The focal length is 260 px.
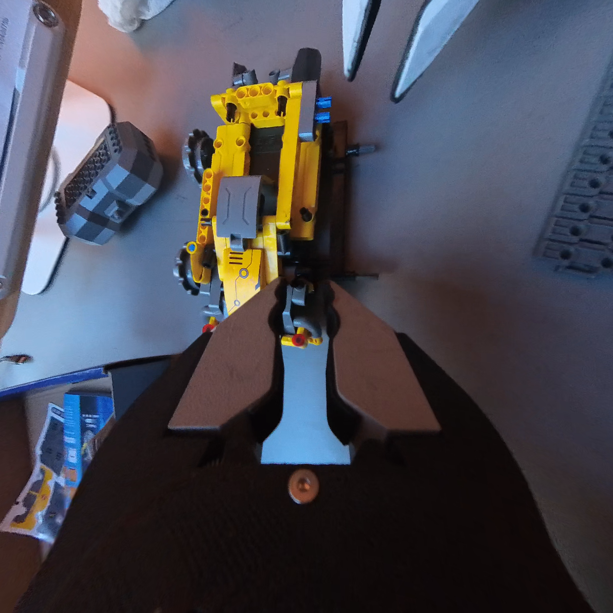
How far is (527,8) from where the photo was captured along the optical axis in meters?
0.143

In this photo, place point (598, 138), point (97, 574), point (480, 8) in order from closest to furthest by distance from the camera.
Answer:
point (97, 574) < point (598, 138) < point (480, 8)

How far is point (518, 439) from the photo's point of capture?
0.455 ft

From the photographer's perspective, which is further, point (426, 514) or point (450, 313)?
point (450, 313)

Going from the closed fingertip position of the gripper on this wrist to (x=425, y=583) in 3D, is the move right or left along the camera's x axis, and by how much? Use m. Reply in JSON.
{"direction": "right", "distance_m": 0.018}

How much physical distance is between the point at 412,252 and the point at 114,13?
1.113ft

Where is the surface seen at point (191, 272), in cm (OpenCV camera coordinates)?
(-7.3, -2.2, 16.3)

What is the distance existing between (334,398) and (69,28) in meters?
0.322

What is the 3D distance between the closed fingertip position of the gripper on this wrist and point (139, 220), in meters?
0.192

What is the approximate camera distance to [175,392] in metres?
0.072

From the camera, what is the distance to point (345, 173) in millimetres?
175

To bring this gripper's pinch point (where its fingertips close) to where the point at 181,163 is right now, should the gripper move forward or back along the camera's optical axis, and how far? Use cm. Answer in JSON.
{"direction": "forward", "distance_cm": 7.4}

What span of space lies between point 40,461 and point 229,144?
0.369 m

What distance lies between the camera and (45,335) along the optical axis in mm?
287

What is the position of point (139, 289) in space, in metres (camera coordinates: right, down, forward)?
(-0.156, -0.016, 0.240)

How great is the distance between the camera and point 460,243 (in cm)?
15.1

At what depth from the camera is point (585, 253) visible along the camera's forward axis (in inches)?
5.00

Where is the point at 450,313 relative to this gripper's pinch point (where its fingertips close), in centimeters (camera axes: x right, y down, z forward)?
(8.6, 1.9, 0.0)

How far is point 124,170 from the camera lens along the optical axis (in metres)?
0.192

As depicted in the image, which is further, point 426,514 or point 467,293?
point 467,293

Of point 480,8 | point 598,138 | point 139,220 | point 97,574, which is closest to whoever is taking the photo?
point 97,574

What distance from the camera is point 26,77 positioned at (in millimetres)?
175

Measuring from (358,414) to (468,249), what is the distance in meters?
0.131

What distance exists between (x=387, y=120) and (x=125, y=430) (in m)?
0.208

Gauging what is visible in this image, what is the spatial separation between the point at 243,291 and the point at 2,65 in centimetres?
23.0

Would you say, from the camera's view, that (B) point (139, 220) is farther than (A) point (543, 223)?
Yes

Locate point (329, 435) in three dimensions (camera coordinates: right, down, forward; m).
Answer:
(0.015, 0.088, 0.175)
